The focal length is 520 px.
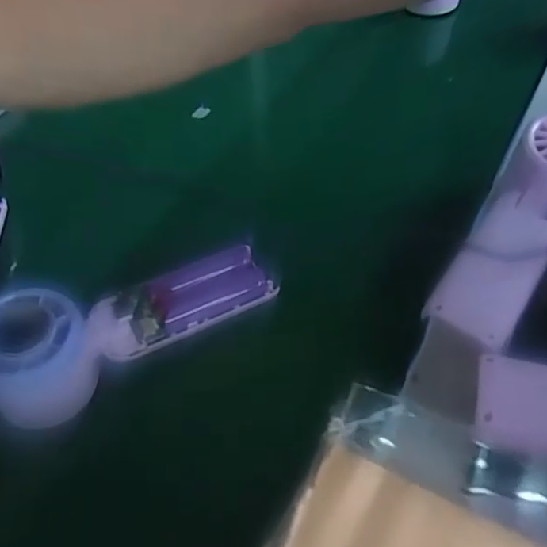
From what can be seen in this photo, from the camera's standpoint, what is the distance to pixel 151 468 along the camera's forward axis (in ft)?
1.255

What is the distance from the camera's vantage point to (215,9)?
0.713 ft

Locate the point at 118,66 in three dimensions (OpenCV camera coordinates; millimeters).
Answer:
(-68, -91, 219)

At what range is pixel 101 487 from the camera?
0.373 m

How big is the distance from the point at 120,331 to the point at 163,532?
0.588 ft

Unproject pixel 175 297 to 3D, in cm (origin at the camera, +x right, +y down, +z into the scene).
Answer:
(-5.7, 1.4, 29.6)

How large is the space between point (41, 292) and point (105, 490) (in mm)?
182

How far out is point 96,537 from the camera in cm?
36.4

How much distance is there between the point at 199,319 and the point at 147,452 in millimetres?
150

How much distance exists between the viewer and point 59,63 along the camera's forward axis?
20.8 centimetres

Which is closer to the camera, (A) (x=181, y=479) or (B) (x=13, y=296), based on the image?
(B) (x=13, y=296)

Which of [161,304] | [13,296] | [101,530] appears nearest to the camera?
[13,296]

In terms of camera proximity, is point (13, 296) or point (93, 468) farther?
point (93, 468)

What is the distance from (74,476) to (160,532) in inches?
2.86

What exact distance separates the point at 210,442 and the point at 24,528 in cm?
13.7

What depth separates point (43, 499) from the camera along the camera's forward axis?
36.3 cm

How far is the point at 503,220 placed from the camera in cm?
30.5

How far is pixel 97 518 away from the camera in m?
0.369

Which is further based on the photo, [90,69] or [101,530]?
[101,530]

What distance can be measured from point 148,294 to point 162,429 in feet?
0.482

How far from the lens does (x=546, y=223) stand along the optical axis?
302mm

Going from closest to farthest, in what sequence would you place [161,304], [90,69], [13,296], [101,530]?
[90,69] < [13,296] < [161,304] < [101,530]

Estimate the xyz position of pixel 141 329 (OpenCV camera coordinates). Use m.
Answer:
(-0.073, 0.030, 0.281)
